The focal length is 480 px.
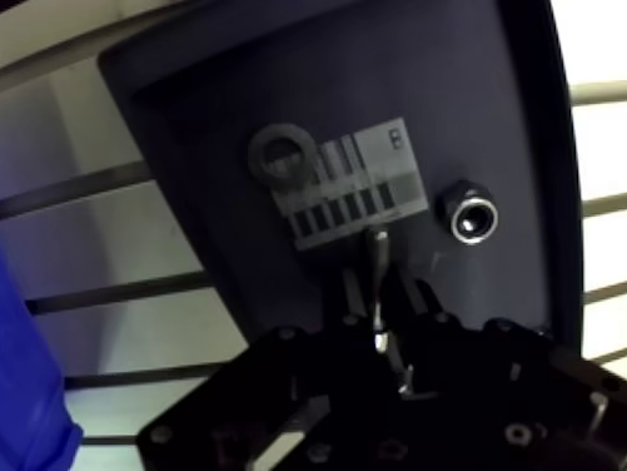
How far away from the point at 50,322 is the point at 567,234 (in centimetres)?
22.4

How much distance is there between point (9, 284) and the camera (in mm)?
182

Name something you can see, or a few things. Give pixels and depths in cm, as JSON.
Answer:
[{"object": "dark washer", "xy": [283, 157], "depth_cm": 15.8}, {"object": "hex nut", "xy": [468, 216], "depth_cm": 16.4}, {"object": "black tray", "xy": [202, 102], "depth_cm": 14.8}, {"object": "thin metal bolt", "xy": [378, 256], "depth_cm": 16.9}, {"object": "printed grey scale card", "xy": [354, 188], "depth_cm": 16.4}]

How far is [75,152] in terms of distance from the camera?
15.9 cm

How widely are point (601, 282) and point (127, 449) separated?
0.27 m

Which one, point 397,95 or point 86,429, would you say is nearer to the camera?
point 397,95

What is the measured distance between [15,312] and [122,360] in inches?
2.21

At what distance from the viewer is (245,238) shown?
6.78 inches

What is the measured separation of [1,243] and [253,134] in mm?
123

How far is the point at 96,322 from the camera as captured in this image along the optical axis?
0.20 meters

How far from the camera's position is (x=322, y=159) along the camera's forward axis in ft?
0.52

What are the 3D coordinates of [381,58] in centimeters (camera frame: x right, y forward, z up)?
(2.2, 14.3, 5.6)

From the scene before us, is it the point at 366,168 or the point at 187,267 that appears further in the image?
the point at 187,267

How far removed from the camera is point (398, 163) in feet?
0.53

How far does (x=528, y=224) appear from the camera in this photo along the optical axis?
175 millimetres

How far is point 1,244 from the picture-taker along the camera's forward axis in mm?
177

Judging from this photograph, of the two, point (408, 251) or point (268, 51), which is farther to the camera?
point (408, 251)

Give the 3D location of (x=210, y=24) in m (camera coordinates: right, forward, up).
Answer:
(-0.026, 0.113, 0.054)
